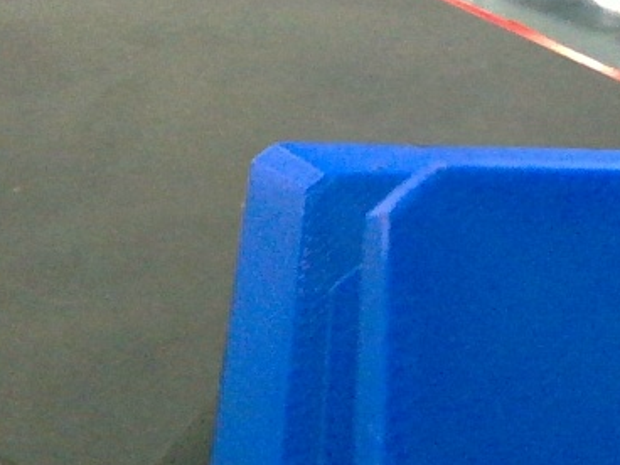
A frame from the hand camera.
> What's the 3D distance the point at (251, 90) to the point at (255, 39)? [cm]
16.3 cm.
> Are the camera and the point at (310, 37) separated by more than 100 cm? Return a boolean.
False
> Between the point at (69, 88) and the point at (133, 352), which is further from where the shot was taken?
The point at (69, 88).
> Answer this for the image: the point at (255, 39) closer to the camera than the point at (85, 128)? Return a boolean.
False
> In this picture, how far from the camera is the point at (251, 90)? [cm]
73.1 cm.
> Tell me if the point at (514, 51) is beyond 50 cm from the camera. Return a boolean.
True
